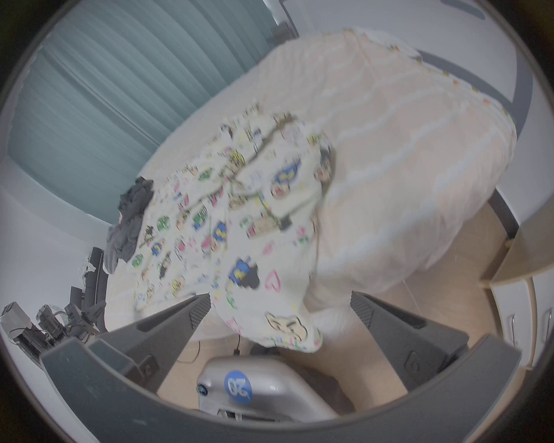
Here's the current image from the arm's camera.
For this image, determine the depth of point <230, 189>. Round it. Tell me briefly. Seen from the camera, point <230, 189> lies at a depth of 10 inches.
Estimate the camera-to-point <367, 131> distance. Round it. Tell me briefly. Looking through the camera, point <367, 131> is about 7 inches away.
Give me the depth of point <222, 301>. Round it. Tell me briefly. The z-distance from the camera to point <222, 301> is 7 inches.
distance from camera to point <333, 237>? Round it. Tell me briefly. The camera sees point <333, 237> at a depth of 6 inches.
